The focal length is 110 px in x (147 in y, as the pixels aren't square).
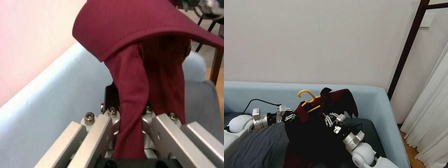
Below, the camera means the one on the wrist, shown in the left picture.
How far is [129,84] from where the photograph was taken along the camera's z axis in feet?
0.348

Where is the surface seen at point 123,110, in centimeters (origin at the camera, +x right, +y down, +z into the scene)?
(1.2, 1.8, 10.6)

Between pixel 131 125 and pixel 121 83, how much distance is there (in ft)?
0.099

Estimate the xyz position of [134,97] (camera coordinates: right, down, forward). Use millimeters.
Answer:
(21, 8, 104)

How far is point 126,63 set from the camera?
104 millimetres

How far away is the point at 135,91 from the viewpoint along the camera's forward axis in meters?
0.105

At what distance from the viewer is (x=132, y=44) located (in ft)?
0.341

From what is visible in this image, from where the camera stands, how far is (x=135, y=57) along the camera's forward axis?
0.103 meters

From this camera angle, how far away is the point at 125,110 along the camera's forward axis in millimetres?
106

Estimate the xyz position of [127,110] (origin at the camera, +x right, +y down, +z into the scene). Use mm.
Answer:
(16, 18, 105)

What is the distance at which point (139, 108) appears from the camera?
0.103 meters

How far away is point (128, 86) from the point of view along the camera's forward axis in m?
0.106

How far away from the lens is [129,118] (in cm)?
10.3
